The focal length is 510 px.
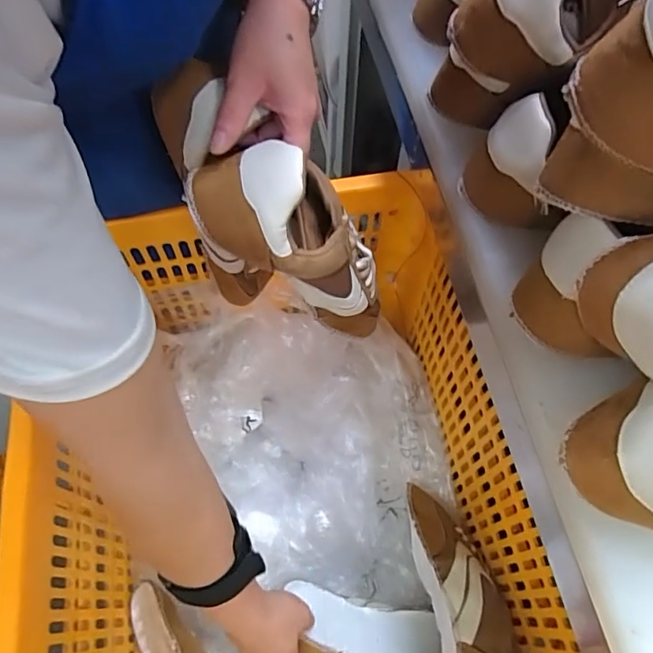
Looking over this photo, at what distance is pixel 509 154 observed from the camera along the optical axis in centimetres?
34.5

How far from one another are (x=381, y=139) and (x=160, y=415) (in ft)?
3.537

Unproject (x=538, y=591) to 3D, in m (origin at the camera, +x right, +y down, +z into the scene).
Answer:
(0.190, 0.237, 0.450)

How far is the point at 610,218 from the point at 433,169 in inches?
7.32

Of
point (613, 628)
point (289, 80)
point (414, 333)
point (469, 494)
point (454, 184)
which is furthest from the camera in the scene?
point (414, 333)

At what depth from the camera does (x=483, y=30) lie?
33.7 cm

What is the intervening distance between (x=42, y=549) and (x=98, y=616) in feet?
0.383

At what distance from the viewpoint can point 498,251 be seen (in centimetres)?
36.7

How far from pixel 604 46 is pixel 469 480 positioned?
0.456 meters

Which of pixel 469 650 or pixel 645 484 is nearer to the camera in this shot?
pixel 645 484

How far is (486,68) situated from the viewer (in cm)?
34.7

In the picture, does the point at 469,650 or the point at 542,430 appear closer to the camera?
the point at 542,430

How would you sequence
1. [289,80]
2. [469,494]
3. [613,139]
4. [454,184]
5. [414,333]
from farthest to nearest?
[414,333]
[469,494]
[454,184]
[289,80]
[613,139]

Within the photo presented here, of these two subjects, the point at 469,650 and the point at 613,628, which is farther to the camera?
the point at 469,650

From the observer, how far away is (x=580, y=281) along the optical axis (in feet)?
0.890

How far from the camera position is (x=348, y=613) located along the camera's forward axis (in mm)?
536

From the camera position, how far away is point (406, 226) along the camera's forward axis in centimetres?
59.7

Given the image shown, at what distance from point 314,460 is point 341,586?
0.148m

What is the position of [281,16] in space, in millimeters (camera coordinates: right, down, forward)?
(-29, -198, 337)

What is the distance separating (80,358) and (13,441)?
0.779ft

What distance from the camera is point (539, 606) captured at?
44.9 cm

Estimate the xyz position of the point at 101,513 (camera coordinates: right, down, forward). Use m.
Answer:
(-0.221, 0.184, 0.499)

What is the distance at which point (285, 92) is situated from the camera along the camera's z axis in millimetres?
346
